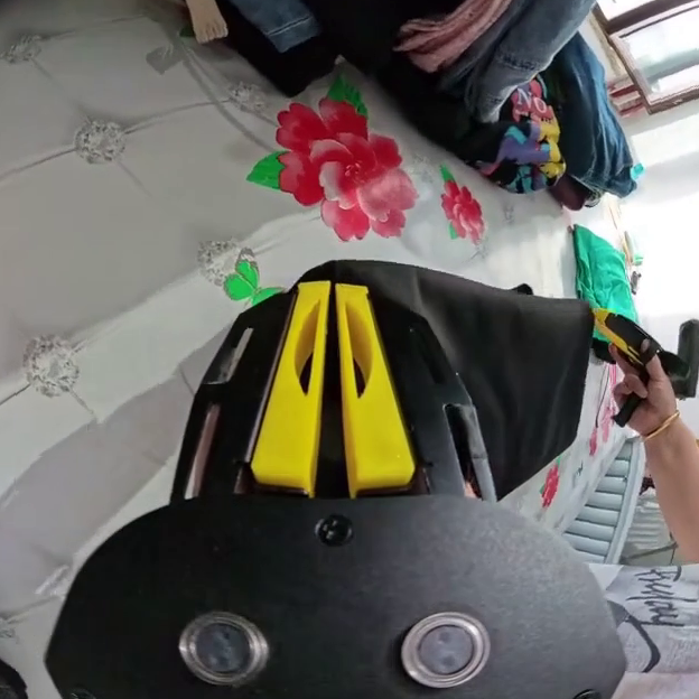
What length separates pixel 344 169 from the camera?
0.255 metres

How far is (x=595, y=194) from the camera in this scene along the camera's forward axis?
1.809ft

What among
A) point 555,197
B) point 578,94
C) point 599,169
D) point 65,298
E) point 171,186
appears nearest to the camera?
point 65,298

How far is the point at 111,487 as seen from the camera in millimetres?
156

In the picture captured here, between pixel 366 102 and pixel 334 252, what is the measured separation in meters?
0.190

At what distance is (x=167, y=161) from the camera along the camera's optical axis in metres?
0.169

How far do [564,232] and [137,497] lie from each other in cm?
87.1

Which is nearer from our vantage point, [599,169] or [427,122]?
[427,122]

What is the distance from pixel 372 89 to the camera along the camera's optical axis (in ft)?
0.904

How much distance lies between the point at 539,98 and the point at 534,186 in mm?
136

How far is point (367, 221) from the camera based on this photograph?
10.62 inches

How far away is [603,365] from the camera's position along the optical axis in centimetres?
78.4

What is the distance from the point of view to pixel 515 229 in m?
0.447

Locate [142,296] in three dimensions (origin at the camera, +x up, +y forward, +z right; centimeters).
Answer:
(2.8, 16.8, -12.7)

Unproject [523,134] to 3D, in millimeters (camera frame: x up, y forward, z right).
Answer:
(269, 312, 236)

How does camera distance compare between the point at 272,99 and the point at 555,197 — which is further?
the point at 555,197

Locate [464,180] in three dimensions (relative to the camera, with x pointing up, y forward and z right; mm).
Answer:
(221, 367, 159)

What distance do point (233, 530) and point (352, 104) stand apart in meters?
0.353

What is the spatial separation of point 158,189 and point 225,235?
57 mm

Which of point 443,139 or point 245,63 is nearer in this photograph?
point 245,63

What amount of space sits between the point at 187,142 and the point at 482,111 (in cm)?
32.2

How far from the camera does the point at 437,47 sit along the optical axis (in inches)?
7.79

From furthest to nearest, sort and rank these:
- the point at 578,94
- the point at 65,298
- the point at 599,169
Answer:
the point at 599,169
the point at 578,94
the point at 65,298
